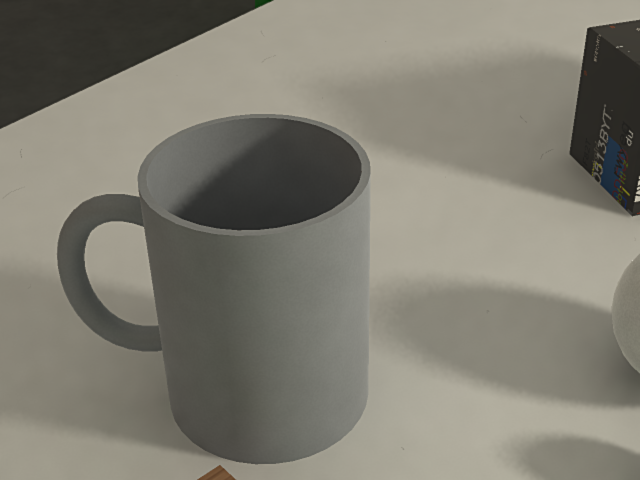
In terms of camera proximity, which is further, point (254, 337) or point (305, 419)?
point (305, 419)

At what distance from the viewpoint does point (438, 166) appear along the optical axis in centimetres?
53.6

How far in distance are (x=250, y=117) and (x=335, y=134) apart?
0.034m

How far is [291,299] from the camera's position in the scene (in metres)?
0.325

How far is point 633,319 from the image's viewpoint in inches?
14.58

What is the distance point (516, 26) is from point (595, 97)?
19.3 centimetres

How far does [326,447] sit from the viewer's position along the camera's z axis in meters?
0.372

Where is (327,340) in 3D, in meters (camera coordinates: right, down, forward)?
(0.003, 0.034, 0.343)

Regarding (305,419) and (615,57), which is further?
(615,57)

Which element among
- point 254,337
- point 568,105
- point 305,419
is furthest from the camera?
point 568,105

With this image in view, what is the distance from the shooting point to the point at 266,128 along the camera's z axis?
373 millimetres

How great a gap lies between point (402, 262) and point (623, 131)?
0.127 meters

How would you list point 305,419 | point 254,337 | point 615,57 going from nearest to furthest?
point 254,337
point 305,419
point 615,57

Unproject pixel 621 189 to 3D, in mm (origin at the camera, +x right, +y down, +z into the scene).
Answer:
(149, -25, 497)

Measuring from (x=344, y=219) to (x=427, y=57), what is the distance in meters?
0.348

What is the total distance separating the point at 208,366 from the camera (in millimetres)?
345

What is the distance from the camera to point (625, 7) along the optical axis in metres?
0.706

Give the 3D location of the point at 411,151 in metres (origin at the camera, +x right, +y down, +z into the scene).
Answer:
(0.050, -0.048, 0.549)

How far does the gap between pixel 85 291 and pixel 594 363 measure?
0.204 m

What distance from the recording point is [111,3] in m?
2.311

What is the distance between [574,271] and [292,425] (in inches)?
6.66

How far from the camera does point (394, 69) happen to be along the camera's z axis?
2.075 ft
